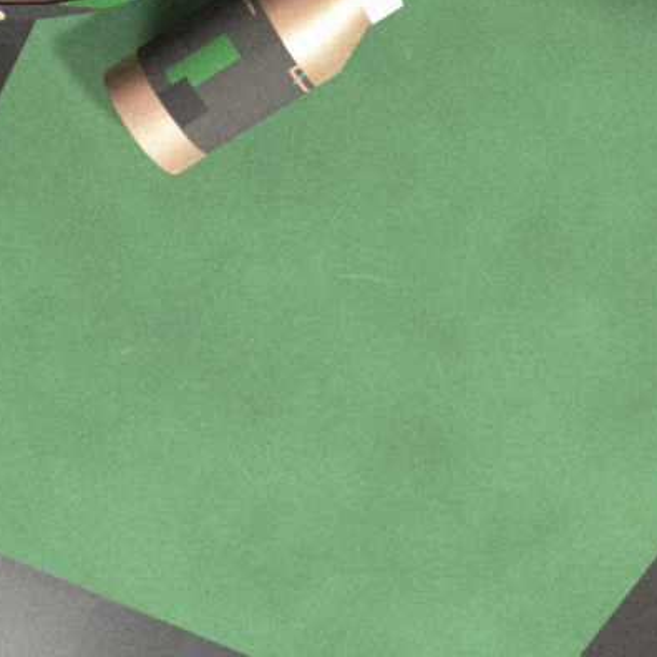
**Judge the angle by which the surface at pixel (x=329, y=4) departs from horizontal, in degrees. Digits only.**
26

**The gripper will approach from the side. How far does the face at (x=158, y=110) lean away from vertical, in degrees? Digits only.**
84

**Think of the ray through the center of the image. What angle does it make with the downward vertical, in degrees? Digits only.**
23

